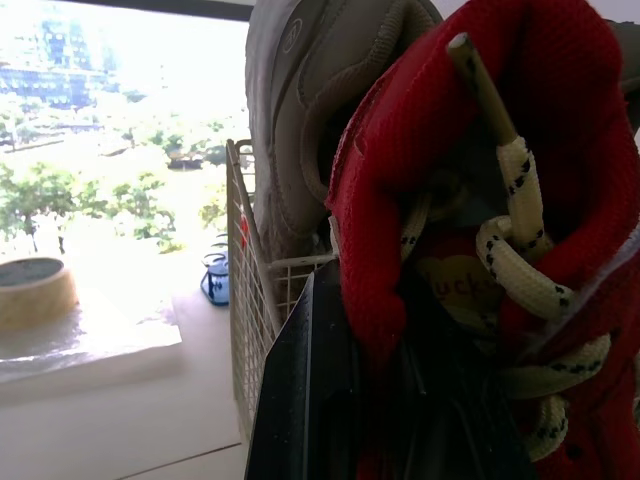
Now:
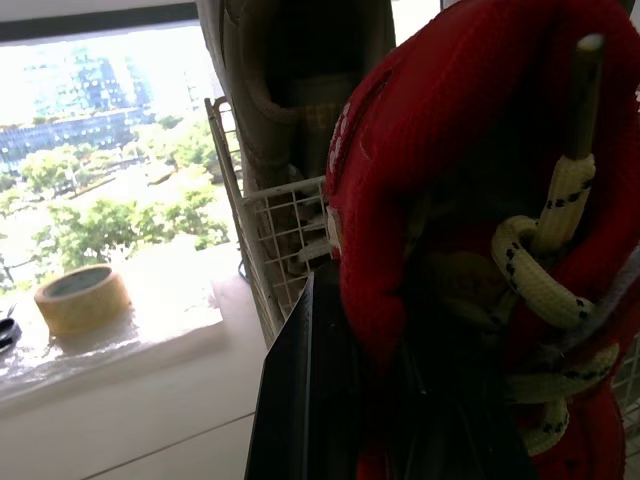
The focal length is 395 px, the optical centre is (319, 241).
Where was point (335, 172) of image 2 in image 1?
on the gripper
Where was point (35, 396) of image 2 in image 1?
out of view
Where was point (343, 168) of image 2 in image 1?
on the gripper
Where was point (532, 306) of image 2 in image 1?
on the gripper
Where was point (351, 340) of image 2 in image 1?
on the gripper
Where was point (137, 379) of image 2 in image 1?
[81, 395]
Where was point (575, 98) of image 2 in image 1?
on the gripper
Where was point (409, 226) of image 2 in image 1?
on the gripper
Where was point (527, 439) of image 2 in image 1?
on the gripper
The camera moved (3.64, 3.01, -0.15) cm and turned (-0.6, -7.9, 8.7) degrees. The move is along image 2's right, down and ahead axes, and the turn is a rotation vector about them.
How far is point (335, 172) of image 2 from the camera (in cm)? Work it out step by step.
Match in image 1: it moves with the camera, so can't triangulate
Depth by eye ≈ 8.2 cm
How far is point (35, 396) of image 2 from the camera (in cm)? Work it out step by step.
Match in image 1: out of view, so can't triangulate
Depth by eye ≈ 39.7 cm
